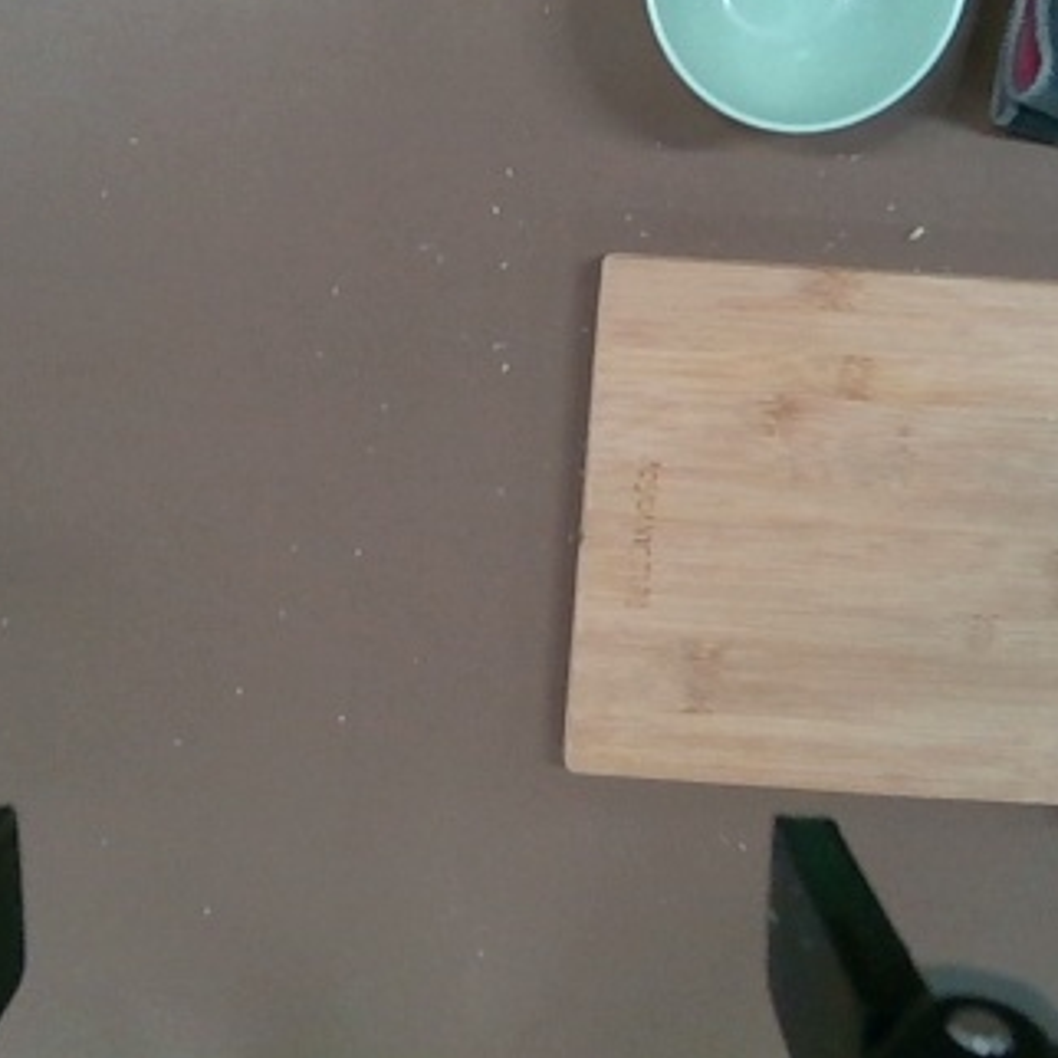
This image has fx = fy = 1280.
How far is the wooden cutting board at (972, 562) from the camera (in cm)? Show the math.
Real span: about 23.7 cm
Edges: (958, 795), (990, 280)
Apparent span = sqrt((990 - 958)^2 + (795 - 280)^2) = 516 px
Distance = focal length * real span / apparent span = 1280 * 23.7 / 516 = 58.8 cm
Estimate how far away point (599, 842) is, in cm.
60.4
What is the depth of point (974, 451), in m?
0.54
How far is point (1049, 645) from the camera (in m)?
0.56
